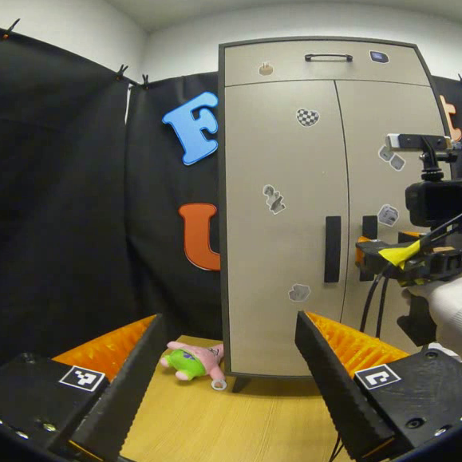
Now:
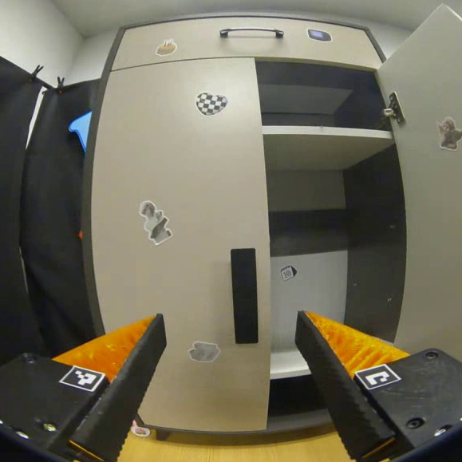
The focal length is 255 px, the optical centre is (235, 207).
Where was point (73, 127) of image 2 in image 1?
[166, 119]
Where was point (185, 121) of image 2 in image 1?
[290, 131]
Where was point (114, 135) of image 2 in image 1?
[237, 140]
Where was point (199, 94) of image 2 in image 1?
[298, 110]
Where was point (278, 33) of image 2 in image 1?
[348, 57]
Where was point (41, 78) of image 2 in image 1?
[127, 76]
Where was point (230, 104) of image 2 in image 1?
[321, 118]
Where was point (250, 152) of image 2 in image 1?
[340, 154]
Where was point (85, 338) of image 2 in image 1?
[176, 302]
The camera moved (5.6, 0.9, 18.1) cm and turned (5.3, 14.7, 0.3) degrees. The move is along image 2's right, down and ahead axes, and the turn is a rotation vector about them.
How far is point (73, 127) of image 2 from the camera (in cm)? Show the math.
Same point in image 1: (166, 119)
Lens distortion: too large to triangulate
Depth by eye ~ 80.8 cm
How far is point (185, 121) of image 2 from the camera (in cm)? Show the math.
Same point in image 1: (290, 131)
Lens distortion: too large to triangulate
Depth by eye ~ 34.3 cm
